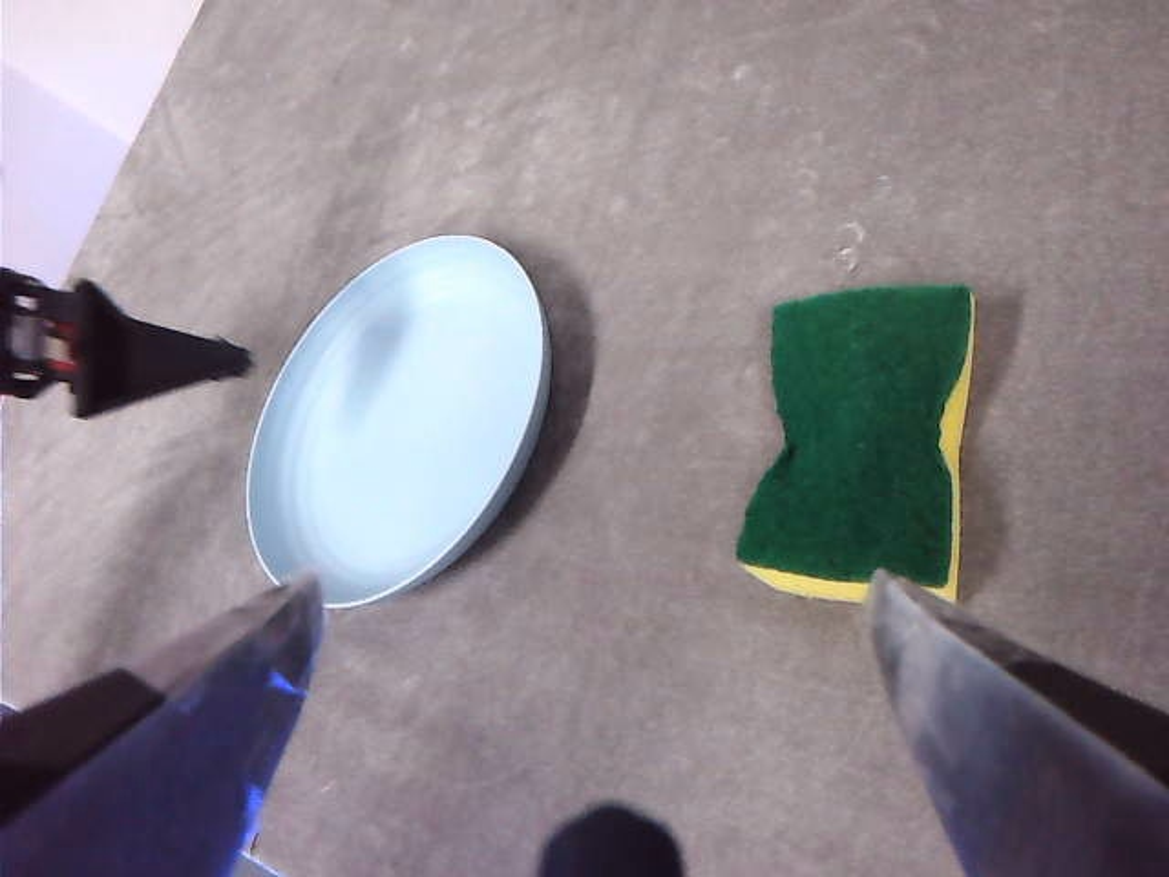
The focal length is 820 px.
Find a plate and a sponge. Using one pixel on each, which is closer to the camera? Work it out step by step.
Plate: pixel (404, 410), depth ≈ 43.7 cm
Sponge: pixel (859, 497), depth ≈ 25.5 cm
Compare the depths: 25.5 < 43.7
Closer to the camera: sponge
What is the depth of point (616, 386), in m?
0.370
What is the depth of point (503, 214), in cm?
46.2
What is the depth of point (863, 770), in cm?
8.9
